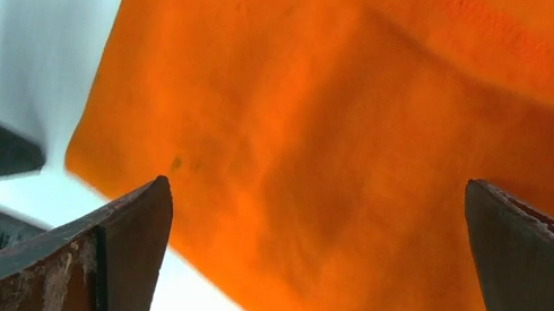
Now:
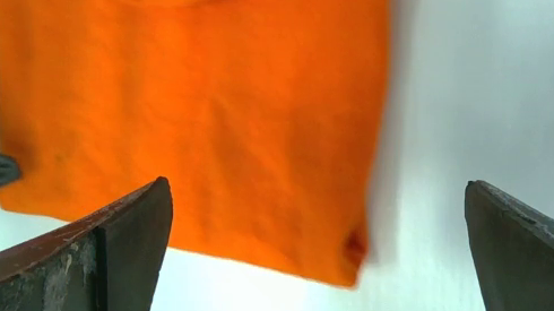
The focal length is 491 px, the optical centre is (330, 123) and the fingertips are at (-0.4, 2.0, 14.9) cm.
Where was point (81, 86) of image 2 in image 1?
[250, 88]
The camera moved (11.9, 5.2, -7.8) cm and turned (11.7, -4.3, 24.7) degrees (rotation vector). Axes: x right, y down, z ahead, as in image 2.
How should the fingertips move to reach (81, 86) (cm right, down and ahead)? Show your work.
In image 1: (250, 88)
Lens distortion: small
With the camera's turn undone = (250, 88) rotated by (-11.7, 4.3, -24.7) degrees = (300, 215)
Disparity in x = 300 - 81 = 219 px
Pixels from centre = 300 - 330 = -30 px
Depth = (focal length * move right - pixels from centre * move ahead) / disparity = (491 * 11.9 - (-30) * (-7.8)) / 219 = (5842.9 - 234) / 219 = 5608.9 / 219 = 25.6 cm
Right of the camera = (x - centre x) * depth / focal length = (81 - 330) * 25.6 / 491 = -13.0 cm
Down from the camera = (y - centre y) * depth / focal length = (86 - 123) * 25.6 / 491 = -1.9 cm
From the fingertips = (right, down, depth) - fingertips = (-13.0, -1.9, 25.6) - (-0.4, 2.0, 14.9) = (-12.6, -3.9, 10.7) cm
Is that point where the fingertips would close? no
